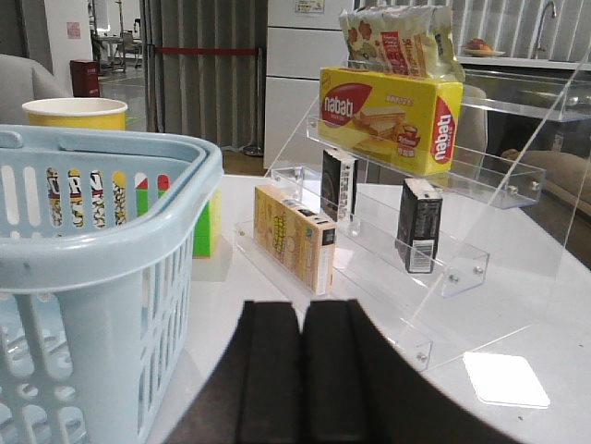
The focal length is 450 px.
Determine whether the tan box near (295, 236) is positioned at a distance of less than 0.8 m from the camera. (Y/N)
Y.
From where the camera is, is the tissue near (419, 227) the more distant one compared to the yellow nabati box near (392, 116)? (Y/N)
N.
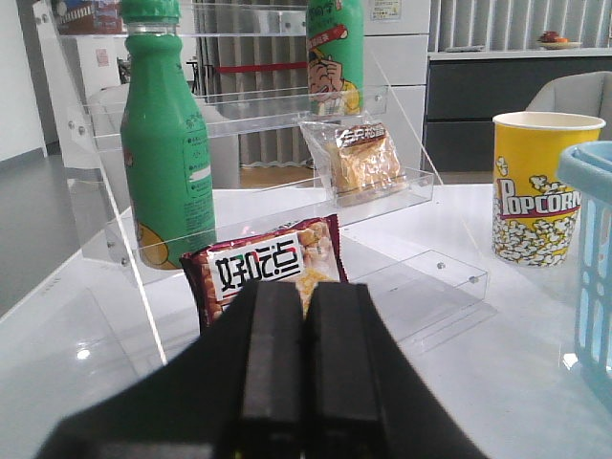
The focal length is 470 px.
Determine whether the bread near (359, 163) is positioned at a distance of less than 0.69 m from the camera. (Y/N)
Y.
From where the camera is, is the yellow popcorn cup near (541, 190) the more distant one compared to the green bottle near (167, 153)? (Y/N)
Y.
